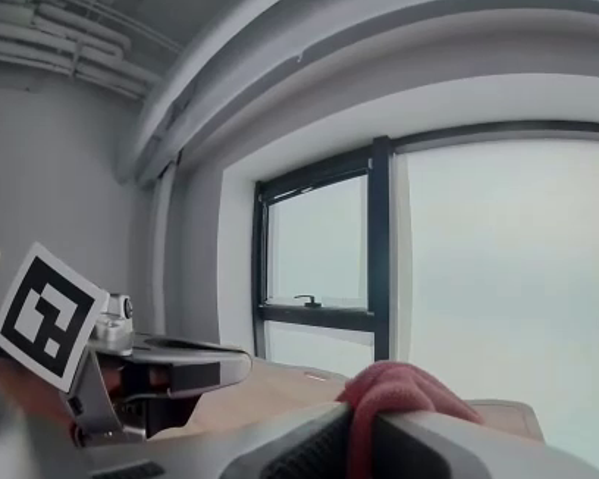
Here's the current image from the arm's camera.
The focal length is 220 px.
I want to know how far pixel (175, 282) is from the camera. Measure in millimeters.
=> 1857 mm.
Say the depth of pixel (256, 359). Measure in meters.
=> 0.952 m.
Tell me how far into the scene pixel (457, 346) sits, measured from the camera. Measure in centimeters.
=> 70.9 cm.
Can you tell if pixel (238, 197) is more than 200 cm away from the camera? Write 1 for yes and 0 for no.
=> 0
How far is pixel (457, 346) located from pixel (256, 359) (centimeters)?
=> 92.7 cm.
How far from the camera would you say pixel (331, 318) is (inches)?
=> 44.5 in.
